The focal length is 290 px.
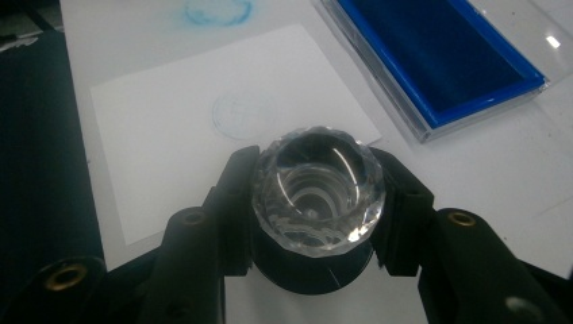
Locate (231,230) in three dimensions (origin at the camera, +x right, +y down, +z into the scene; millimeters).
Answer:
(-14, 18, 77)

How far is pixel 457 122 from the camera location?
166mm

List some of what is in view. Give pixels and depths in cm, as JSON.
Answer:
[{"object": "paper sheet", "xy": [168, 122], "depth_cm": 17.2}, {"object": "stamp", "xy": [318, 188], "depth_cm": 8.9}]

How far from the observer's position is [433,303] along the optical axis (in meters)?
0.07

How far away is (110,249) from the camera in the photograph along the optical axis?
0.14 m

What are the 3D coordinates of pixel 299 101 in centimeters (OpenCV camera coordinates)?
(0.8, -3.7, 18.2)

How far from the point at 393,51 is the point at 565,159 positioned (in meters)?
0.12

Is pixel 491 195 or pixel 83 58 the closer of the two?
pixel 491 195

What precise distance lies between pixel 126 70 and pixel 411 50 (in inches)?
7.18

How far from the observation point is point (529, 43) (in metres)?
0.21

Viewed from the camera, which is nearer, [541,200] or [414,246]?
[414,246]

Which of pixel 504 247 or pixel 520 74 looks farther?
pixel 520 74

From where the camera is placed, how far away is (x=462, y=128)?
178 mm

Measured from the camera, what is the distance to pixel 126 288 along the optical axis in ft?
0.20

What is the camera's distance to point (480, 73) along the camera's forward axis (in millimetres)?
178

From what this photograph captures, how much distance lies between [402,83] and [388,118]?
2.2 centimetres

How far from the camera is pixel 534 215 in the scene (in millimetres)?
156

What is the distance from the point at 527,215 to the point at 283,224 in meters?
0.15
